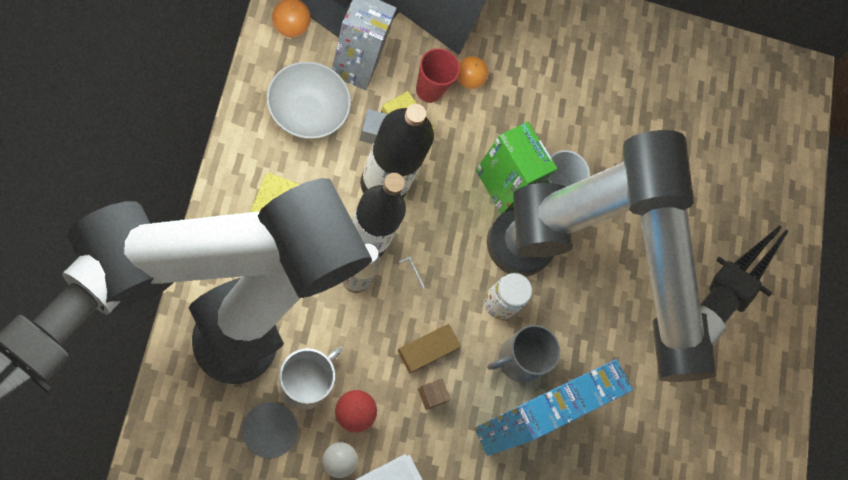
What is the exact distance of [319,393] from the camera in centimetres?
165.1

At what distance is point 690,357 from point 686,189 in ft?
1.104

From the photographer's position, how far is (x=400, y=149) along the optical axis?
1546mm

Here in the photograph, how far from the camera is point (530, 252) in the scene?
167.2 centimetres

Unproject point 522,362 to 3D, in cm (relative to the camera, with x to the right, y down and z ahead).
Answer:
(17.3, 21.6, 173.6)

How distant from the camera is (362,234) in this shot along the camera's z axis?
1616mm

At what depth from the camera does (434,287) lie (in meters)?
1.750

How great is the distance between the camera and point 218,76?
2647mm

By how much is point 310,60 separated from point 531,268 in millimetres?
562

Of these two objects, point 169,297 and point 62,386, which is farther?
point 62,386

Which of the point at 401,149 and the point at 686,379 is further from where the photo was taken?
the point at 686,379

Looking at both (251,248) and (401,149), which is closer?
(251,248)

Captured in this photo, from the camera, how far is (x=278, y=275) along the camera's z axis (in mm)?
1284

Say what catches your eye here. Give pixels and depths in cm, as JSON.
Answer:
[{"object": "box", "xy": [429, 348], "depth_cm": 169.2}, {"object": "mug", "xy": [528, 354], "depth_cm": 174.3}]

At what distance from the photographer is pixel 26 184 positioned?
8.077ft

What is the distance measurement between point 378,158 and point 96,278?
0.508 metres

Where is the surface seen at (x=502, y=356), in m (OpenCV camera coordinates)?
(0.136, 0.202, 1.710)

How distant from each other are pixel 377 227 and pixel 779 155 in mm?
899
